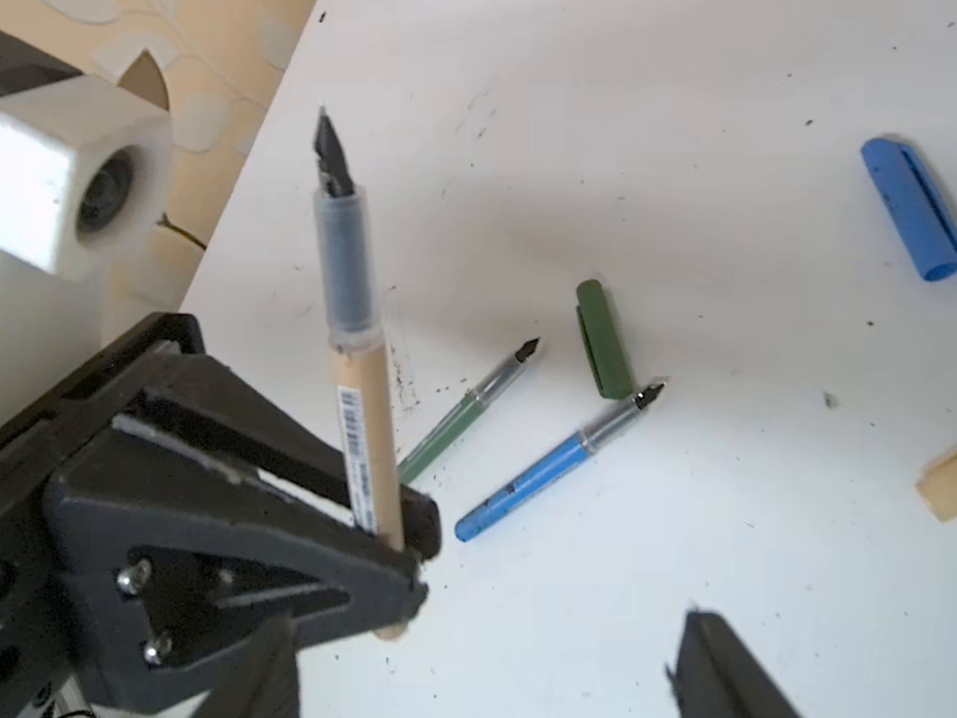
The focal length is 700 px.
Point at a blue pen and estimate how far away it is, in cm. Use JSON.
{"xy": [547, 461], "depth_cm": 31.3}
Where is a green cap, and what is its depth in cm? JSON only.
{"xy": [602, 340], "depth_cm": 32.1}
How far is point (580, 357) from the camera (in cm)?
33.6
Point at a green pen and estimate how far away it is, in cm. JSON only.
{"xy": [467, 409], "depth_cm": 35.8}
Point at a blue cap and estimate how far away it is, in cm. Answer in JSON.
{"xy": [915, 210], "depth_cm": 25.5}
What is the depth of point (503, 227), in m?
0.404
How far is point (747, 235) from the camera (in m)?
0.305
